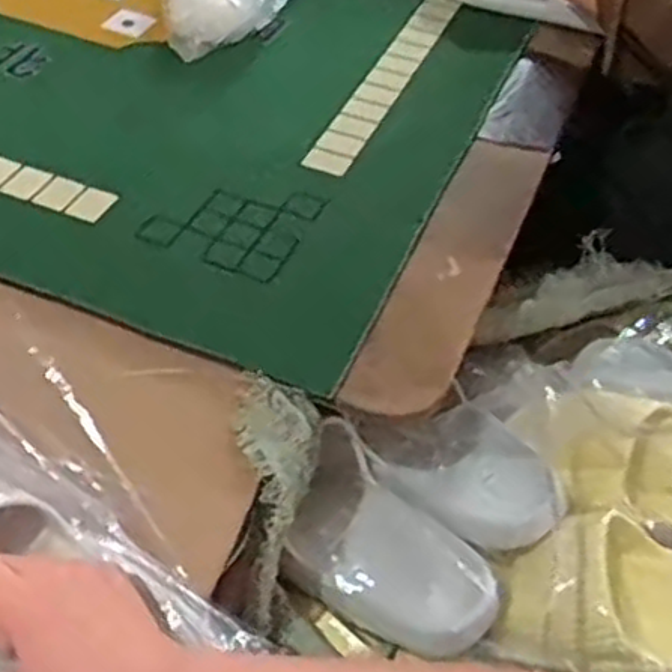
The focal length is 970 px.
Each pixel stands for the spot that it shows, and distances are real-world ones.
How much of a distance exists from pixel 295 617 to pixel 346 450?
0.13 m

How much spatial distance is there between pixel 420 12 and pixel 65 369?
0.60 metres

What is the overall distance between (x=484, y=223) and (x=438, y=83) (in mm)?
205

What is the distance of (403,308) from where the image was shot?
0.71 m

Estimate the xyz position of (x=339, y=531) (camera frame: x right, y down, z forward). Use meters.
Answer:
(0.002, 0.140, 0.701)

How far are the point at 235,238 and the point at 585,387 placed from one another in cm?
30.4

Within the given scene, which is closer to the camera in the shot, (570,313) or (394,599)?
(394,599)

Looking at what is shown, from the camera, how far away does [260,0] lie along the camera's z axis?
92.5cm

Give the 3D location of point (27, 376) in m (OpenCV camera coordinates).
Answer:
(-0.211, 0.027, 0.656)

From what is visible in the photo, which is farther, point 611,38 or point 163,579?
point 611,38

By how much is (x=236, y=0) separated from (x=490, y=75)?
259 millimetres

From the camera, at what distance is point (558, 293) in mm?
876

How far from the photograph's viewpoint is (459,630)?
633mm

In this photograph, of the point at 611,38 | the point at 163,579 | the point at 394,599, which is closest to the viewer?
the point at 163,579

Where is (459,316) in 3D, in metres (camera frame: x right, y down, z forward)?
(0.092, -0.015, 0.725)

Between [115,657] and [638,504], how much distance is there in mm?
406

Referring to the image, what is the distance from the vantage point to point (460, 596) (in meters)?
0.64

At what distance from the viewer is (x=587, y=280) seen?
895 mm

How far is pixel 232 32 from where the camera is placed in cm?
93.9

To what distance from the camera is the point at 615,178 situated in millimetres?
1097

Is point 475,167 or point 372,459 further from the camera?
point 475,167

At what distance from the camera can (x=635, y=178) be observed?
1.08 meters

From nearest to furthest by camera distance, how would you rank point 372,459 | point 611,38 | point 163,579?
point 163,579 → point 372,459 → point 611,38
